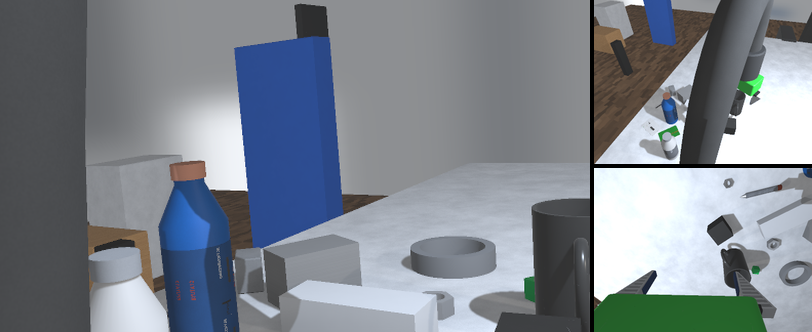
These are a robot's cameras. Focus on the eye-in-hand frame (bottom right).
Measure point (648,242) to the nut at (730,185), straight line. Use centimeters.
~30.6 centimeters

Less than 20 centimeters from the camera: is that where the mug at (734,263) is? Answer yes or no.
no

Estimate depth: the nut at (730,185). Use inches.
~13.4 inches

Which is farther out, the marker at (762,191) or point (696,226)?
point (696,226)

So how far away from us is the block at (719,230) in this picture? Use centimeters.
~35.6 centimeters

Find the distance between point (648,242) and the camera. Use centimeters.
~45.3 centimeters

